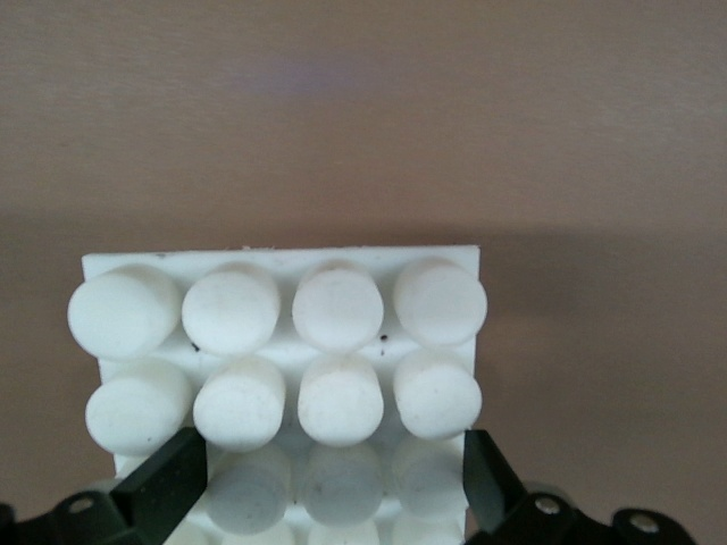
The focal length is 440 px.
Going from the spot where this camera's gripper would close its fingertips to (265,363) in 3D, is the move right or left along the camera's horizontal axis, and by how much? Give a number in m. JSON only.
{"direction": "left", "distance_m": 0.021}

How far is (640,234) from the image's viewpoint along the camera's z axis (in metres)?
0.152

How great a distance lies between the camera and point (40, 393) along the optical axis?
15.0 cm

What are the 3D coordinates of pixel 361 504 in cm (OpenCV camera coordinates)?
(-0.1, 7.2, 13.6)

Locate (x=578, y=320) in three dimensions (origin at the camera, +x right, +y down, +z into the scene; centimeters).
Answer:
(7.6, 1.7, 15.7)

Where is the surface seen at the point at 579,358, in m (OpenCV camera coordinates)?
(0.078, 0.031, 0.161)

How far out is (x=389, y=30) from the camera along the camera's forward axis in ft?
0.434

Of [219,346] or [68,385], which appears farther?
[68,385]

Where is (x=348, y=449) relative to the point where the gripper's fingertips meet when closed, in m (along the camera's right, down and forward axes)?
(0.005, -0.004, -0.024)

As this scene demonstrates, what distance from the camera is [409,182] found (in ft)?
0.468

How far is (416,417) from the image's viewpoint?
131 millimetres

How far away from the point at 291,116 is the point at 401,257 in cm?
5.5

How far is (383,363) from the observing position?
14.1 cm

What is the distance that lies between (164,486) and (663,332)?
17.4 centimetres

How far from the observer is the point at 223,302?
4.87 inches

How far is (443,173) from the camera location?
0.469ft

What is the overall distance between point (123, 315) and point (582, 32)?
0.161m

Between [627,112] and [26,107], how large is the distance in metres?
0.187

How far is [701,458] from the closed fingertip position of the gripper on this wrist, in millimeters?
145

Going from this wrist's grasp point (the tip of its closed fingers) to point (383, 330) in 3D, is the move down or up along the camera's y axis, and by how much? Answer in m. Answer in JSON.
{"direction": "up", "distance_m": 0.042}

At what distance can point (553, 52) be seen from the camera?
0.137 m

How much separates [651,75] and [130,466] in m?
0.205

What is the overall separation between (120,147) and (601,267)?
16.4 centimetres

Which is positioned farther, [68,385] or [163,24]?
[68,385]
